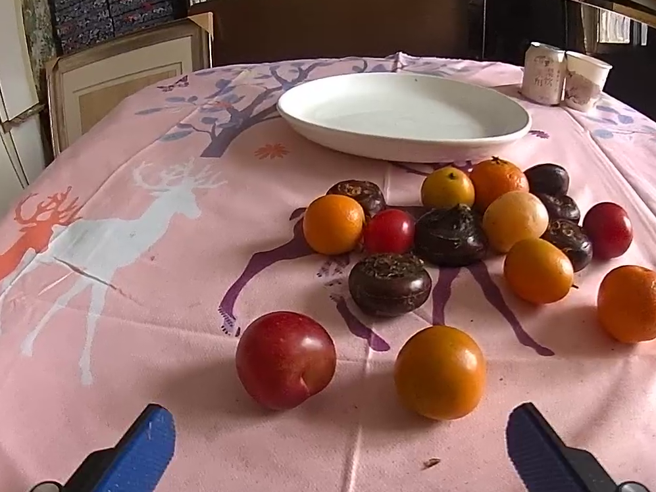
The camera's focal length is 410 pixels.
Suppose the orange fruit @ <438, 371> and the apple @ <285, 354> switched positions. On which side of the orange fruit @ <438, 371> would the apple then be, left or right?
right
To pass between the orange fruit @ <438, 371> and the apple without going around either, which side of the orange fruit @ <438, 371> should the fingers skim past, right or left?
left
